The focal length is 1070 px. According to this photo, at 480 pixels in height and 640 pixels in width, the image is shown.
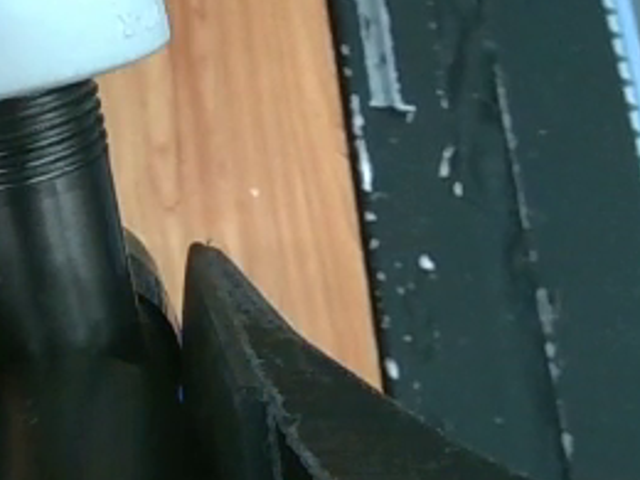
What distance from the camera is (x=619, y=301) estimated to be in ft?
1.48

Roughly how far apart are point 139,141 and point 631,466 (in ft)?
0.72

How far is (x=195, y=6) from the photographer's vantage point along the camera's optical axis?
0.43 m

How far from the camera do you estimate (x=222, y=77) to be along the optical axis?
0.43 meters

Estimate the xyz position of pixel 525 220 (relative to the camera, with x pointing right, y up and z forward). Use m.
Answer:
(0.078, 0.009, 0.447)

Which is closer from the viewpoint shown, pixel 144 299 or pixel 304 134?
pixel 144 299

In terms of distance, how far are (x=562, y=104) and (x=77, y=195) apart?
377mm

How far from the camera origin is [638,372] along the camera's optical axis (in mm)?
445

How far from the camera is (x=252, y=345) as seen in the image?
0.353 feet

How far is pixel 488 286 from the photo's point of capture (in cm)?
43.8

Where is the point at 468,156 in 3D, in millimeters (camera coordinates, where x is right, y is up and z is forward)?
(57, 35, 449)

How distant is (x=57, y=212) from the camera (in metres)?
0.11

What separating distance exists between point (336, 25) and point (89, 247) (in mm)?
349

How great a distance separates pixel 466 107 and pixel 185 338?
34.3cm

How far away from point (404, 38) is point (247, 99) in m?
0.07

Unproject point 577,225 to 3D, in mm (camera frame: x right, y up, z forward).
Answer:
(98, 7, 453)

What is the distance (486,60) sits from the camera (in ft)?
1.51

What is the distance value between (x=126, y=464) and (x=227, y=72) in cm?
36.4

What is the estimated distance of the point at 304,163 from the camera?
1.416 feet
